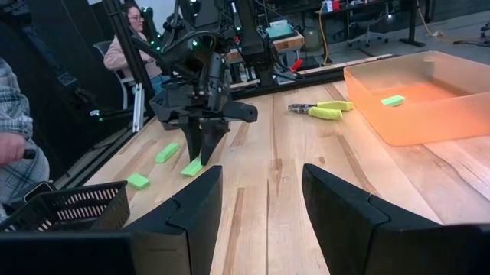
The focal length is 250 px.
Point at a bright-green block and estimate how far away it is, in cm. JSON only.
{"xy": [191, 170], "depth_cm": 42.9}
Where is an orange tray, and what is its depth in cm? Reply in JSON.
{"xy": [441, 81], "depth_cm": 51.4}
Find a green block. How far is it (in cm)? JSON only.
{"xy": [171, 149], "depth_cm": 52.5}
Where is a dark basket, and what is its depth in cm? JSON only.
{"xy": [90, 207], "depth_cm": 36.6}
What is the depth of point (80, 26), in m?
3.09
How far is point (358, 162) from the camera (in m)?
0.36
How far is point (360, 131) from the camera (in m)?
0.43
